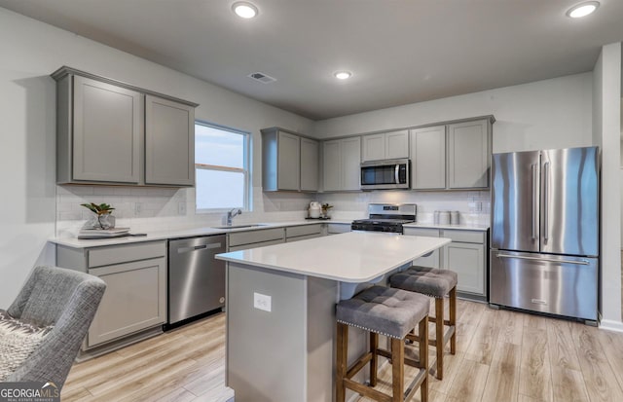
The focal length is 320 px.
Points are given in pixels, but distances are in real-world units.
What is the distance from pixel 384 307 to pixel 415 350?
1173mm

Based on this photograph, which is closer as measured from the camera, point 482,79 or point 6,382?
point 6,382

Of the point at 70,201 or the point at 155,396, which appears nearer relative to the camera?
the point at 155,396

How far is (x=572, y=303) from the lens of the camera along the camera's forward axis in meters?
3.17

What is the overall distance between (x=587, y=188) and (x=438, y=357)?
7.69ft

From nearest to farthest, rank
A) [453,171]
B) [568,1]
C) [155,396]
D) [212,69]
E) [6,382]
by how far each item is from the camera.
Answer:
[6,382] < [155,396] < [568,1] < [212,69] < [453,171]

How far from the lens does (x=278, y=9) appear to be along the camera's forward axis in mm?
2463

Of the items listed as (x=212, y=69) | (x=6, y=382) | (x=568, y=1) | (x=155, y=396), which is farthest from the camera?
(x=212, y=69)

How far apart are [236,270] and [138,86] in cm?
250

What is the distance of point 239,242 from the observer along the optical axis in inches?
141

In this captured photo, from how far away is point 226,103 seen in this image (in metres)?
4.21

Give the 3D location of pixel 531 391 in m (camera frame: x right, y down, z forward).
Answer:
(1.42, 1.23, 2.04)

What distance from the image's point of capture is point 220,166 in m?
4.21

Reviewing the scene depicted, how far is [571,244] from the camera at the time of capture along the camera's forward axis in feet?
10.4

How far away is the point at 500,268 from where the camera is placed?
354 cm

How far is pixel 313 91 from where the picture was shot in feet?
14.1

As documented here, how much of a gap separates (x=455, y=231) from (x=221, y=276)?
9.29 ft

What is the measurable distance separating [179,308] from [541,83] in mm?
4895

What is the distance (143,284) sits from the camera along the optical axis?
2732 millimetres

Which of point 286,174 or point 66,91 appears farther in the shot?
point 286,174

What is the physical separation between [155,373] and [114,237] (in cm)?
118

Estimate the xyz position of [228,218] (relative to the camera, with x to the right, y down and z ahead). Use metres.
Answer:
(-1.06, 0.22, 4.04)

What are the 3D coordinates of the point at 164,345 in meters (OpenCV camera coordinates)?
(-1.26, 1.23, 2.70)
